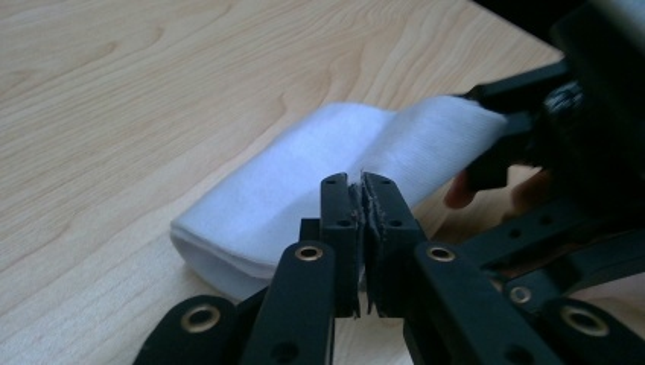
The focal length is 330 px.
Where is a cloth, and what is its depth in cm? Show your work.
Position in the image: (416, 145)
Edges: (184, 257), (470, 100)
Apparent size = √((470 − 184)² + (257 − 100)²) = 326 px
True size ≈ 12.4 cm
Depth = focal length × true size ÷ apparent size = 330 × 12.4 ÷ 326 = 12.6 cm
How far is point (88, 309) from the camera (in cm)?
12.2
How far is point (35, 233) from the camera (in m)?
0.132
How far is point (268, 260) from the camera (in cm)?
10.3
